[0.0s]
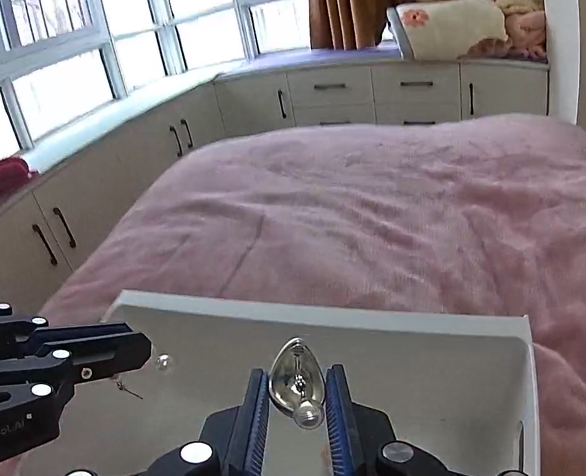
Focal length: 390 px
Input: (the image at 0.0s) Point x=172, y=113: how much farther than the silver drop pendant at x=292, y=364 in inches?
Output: About 50.7 inches.
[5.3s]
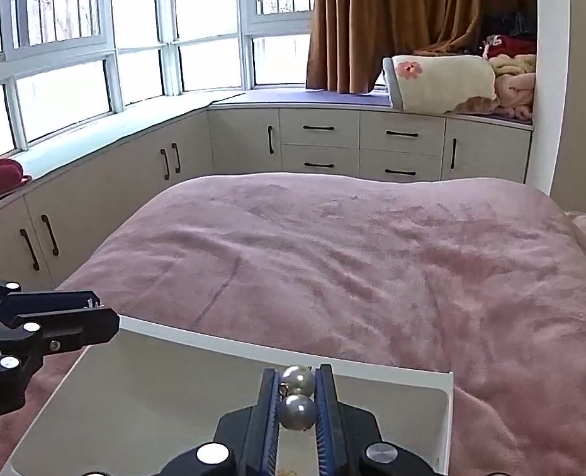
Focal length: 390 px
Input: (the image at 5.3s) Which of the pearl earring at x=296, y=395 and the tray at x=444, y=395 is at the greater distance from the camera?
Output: The tray.
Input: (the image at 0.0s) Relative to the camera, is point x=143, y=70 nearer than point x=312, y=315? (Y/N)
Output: N.
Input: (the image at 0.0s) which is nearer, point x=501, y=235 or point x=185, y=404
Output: Point x=185, y=404.
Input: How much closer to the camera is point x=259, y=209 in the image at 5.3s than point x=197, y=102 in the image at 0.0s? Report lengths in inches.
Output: 35.1 inches.
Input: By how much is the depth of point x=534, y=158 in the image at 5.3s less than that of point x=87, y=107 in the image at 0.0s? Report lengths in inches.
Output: 17.7 inches.
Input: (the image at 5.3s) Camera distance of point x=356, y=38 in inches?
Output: About 68.3 inches.
